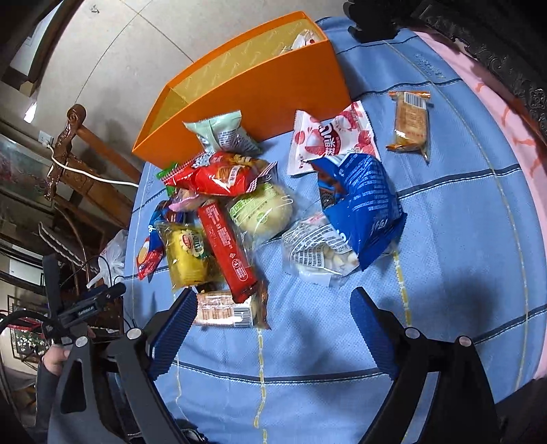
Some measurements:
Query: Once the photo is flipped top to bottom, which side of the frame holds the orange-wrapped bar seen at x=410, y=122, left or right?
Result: right
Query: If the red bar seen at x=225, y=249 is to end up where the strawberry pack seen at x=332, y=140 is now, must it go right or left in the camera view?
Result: right
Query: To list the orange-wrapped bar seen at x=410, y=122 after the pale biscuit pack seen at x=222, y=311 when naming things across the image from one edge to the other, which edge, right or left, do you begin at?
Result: left
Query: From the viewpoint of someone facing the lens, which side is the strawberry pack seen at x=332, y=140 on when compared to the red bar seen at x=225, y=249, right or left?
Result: left
